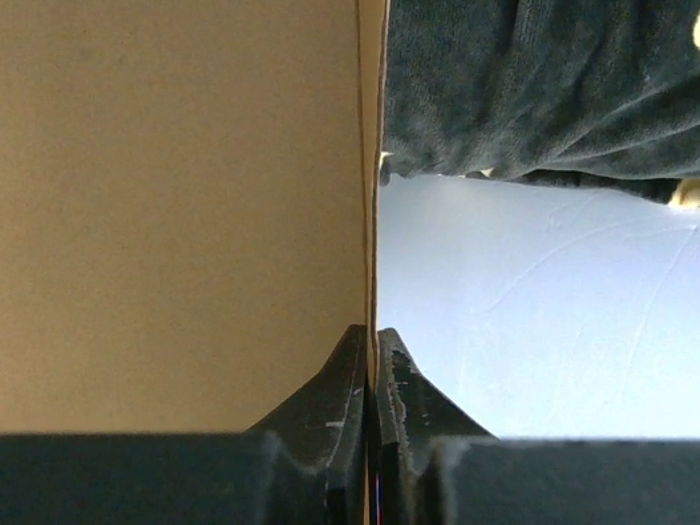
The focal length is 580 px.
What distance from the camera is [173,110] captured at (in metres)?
0.164

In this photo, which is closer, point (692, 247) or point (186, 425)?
point (186, 425)

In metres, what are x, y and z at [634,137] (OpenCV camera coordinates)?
(0.206, -0.091, 0.408)

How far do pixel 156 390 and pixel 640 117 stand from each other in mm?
372

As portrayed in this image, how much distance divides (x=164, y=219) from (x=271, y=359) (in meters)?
0.051

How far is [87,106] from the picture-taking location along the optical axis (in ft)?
0.547

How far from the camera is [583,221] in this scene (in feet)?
1.773

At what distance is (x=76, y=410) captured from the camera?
7.03 inches

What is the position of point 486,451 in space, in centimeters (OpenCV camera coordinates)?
(0.8, 1.1, 3.3)

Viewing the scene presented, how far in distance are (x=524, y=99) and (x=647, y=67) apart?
77 millimetres

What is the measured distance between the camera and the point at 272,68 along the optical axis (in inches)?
6.23

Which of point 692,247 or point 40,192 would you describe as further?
point 692,247

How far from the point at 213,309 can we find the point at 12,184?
0.070 meters

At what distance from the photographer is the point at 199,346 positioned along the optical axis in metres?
0.170

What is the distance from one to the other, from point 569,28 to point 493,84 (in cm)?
5.6

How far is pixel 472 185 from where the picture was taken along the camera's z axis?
0.576 meters

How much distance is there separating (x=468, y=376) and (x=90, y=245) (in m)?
0.437

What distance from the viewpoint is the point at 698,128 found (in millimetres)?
400

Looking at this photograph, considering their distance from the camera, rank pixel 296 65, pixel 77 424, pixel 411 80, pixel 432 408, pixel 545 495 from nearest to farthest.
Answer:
1. pixel 545 495
2. pixel 432 408
3. pixel 296 65
4. pixel 77 424
5. pixel 411 80

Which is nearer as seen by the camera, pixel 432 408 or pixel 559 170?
pixel 432 408

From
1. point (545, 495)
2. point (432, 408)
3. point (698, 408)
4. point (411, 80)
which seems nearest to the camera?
point (545, 495)

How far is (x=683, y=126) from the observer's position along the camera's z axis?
0.391 metres

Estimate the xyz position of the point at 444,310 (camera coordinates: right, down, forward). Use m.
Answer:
(0.094, 0.047, 0.566)
